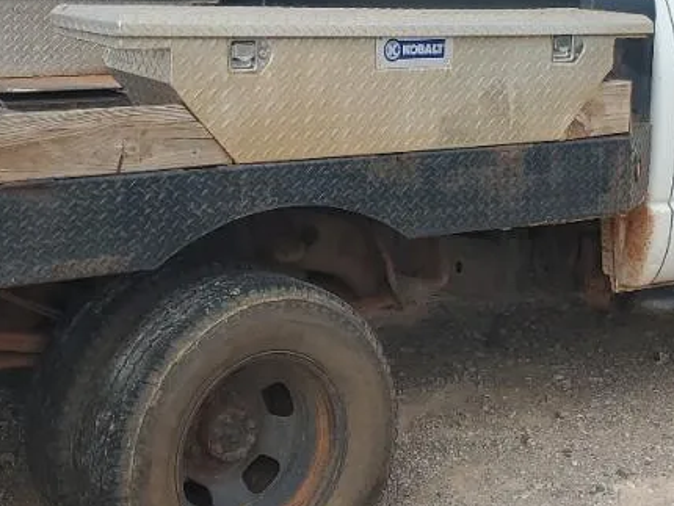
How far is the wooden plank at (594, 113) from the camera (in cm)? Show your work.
Edges: (568, 123), (631, 123)
Actual size ≈ 16.9 cm
Apparent size = 631 - 568 = 63 px
Focal length ≈ 1650 px
Depth = focal length · actual size / apparent size = 1650 · 16.9 / 63 = 442.6 cm
